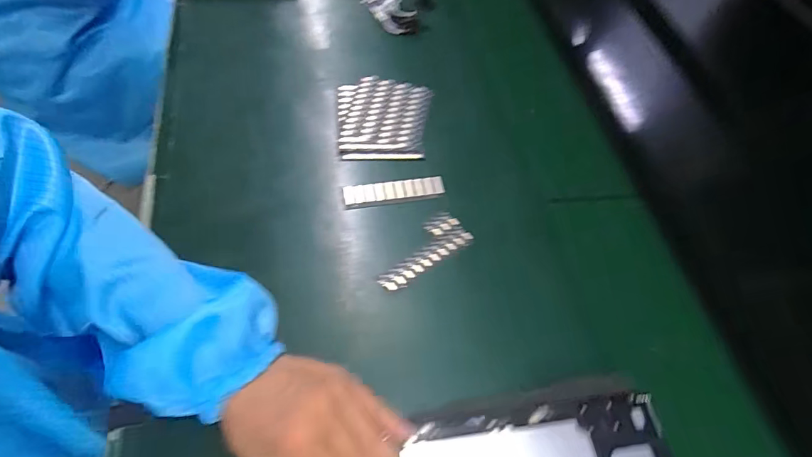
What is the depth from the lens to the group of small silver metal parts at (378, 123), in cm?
49.8
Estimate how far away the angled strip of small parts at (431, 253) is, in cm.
41.0
